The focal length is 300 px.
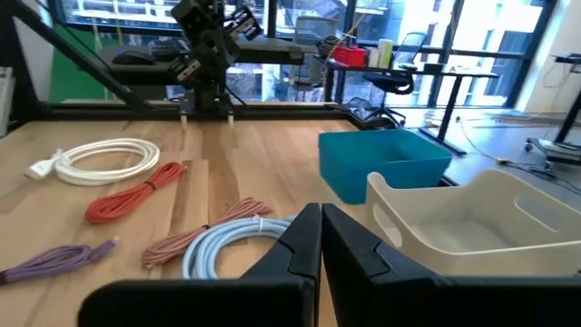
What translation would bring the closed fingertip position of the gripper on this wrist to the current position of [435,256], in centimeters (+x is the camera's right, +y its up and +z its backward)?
(9.5, -5.2, -11.3)

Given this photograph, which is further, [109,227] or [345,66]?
[345,66]

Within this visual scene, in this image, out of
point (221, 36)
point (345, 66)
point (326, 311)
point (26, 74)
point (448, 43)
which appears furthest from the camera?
point (448, 43)

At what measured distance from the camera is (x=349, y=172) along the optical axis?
1.298 ft

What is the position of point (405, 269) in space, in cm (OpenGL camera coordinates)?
(2.3, -2.2, -6.0)

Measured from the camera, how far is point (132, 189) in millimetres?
388

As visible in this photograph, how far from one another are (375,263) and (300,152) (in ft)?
1.70

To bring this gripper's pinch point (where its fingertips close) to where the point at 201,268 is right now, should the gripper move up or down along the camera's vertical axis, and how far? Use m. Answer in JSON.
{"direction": "down", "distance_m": 0.077}

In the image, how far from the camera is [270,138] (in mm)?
631

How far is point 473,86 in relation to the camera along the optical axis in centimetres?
449.5

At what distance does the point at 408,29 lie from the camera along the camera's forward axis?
150.57 inches

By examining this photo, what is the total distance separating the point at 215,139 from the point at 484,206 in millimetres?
477

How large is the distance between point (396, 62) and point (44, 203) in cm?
291.6

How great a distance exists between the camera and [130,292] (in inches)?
1.37

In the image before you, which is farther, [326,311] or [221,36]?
[221,36]

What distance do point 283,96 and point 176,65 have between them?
302.3cm

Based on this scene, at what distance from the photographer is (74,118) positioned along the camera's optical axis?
630 mm

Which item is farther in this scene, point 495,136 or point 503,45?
point 503,45

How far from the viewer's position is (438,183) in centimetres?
45.5

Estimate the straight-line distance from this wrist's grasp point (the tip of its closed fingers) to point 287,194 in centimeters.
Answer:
32.4

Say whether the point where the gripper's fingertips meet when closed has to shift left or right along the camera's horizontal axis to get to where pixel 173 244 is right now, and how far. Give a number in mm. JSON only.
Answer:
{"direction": "left", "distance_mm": 137}

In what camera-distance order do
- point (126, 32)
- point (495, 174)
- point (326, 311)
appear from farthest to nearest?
point (126, 32)
point (495, 174)
point (326, 311)

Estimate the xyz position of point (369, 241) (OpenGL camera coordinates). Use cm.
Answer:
(1.8, -1.9, -7.4)

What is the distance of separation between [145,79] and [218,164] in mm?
630

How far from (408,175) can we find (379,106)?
3.48 meters

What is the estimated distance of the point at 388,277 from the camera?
57 millimetres

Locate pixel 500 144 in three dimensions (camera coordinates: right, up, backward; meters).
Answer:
(2.319, 0.221, -3.299)
